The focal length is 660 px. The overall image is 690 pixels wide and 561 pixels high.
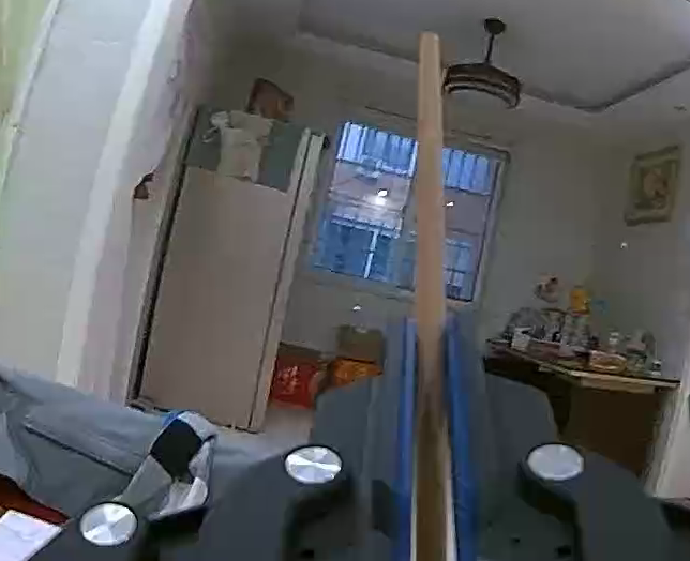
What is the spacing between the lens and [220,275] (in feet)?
10.998

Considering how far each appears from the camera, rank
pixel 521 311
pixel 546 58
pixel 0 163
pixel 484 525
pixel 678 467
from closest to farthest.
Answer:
pixel 484 525 → pixel 0 163 → pixel 678 467 → pixel 546 58 → pixel 521 311

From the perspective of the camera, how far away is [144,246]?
2.837 metres

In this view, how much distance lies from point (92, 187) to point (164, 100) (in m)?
0.645

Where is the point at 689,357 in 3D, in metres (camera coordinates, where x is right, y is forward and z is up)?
(1.708, 2.995, -0.442)

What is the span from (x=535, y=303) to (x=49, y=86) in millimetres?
3181

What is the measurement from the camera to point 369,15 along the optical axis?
3568 mm

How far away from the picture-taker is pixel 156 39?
205.6cm

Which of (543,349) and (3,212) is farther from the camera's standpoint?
(543,349)

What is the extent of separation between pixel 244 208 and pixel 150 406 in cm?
113.7

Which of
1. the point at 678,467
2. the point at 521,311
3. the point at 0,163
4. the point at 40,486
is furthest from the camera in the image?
the point at 521,311

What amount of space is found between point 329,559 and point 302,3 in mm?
3885

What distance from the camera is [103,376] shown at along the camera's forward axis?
2.456 m

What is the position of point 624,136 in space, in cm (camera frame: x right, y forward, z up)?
(183.7, 399.4, 91.8)

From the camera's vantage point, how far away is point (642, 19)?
2706mm

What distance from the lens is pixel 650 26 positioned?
2.723m

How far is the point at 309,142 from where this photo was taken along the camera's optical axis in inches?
133.85

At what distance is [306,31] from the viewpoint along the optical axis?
158.67 inches

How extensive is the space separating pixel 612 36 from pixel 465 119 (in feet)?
4.390

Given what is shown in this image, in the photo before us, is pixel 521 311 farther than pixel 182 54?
Yes

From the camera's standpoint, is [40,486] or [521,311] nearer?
[40,486]

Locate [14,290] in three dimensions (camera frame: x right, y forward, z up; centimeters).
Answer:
(-110.0, 200.4, -7.2)

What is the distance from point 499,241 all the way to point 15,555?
13.000 feet
